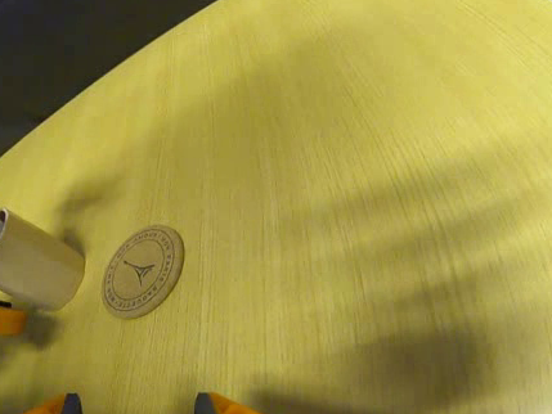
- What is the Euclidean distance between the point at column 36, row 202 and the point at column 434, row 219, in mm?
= 530
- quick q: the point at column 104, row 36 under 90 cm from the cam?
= yes
